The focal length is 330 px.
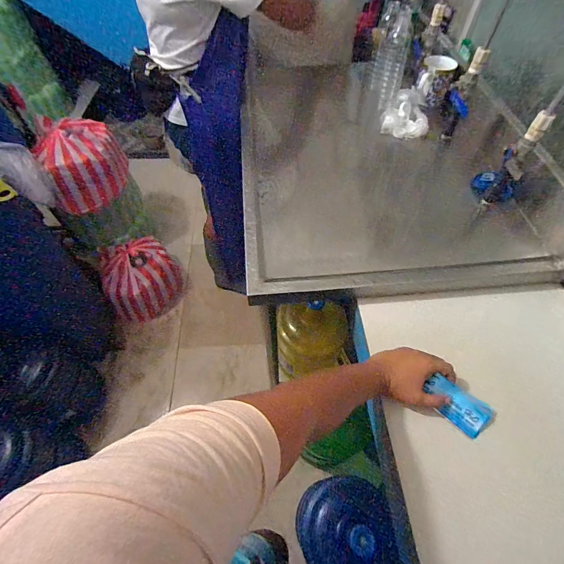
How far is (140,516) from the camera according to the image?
0.492 ft

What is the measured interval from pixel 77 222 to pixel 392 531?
4.581ft

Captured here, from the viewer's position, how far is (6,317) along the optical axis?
1.099 m

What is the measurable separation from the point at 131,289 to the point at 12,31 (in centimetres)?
151.2

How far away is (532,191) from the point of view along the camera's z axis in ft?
2.162

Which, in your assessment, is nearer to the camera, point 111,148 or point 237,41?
point 237,41

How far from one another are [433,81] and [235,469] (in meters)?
1.027

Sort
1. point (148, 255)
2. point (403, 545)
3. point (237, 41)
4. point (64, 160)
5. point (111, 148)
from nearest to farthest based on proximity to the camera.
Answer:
point (403, 545)
point (237, 41)
point (64, 160)
point (111, 148)
point (148, 255)

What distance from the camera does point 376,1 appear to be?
3.738ft

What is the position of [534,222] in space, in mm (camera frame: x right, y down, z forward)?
(508, -119, 662)

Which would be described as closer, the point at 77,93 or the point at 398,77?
the point at 398,77

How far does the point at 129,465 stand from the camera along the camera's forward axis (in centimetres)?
16.6

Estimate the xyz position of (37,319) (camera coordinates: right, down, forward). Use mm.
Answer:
(-869, 135, 1147)

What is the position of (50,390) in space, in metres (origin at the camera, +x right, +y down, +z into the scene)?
(-0.791, 0.370, 1.098)

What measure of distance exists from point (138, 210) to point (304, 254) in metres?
1.101

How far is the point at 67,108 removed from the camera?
1.999 meters

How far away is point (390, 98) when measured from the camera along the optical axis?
93.2 centimetres

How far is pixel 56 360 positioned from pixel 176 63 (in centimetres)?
103.6

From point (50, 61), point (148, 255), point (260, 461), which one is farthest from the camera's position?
point (50, 61)

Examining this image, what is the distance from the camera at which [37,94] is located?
1.870 metres

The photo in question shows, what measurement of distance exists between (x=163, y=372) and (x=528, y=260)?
4.191 feet

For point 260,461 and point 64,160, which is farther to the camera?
point 64,160

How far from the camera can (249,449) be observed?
0.811 ft
